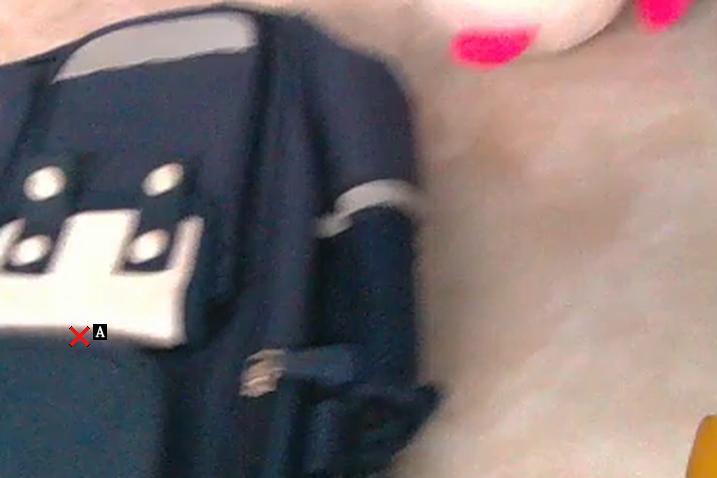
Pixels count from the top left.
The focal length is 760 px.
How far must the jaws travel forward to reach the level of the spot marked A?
That'd be 6.8 inches.
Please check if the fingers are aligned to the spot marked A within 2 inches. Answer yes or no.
No
